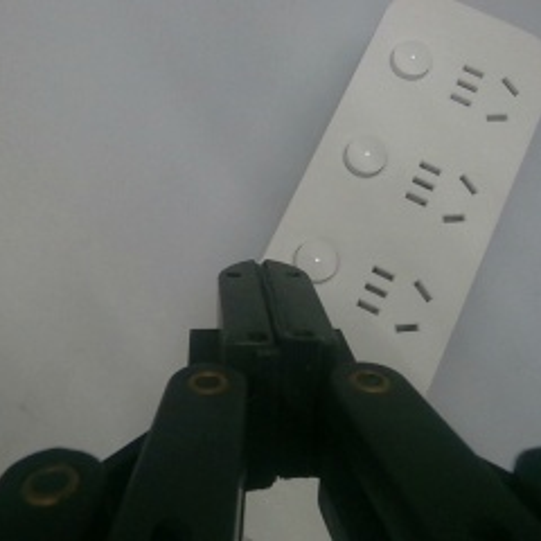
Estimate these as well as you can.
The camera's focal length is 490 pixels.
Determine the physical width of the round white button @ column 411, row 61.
0.6 in
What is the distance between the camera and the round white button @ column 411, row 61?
7.1 in
